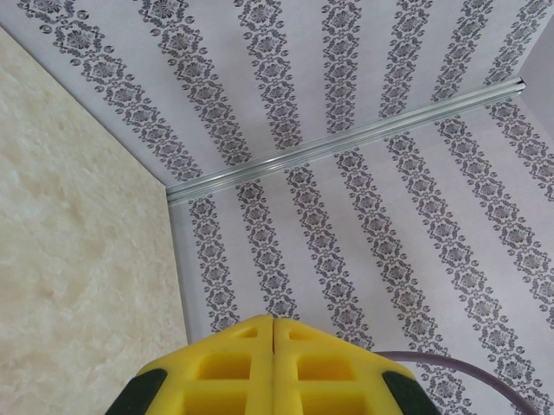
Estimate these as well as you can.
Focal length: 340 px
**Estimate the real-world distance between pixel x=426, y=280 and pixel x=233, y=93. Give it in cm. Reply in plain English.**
Measured point to point, pixel x=426, y=280 and pixel x=233, y=93 are 57 cm apart.

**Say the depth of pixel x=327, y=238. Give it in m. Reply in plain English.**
The camera sees pixel x=327, y=238 at a depth of 0.81 m.

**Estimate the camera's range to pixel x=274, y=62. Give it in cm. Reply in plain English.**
Pixel x=274, y=62 sits 63 cm from the camera.

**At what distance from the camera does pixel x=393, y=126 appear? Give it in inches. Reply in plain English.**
Seen from the camera, pixel x=393, y=126 lies at a depth of 34 in.

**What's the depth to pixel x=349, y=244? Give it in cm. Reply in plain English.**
The z-distance from the camera to pixel x=349, y=244 is 79 cm.

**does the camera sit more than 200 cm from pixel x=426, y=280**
nope

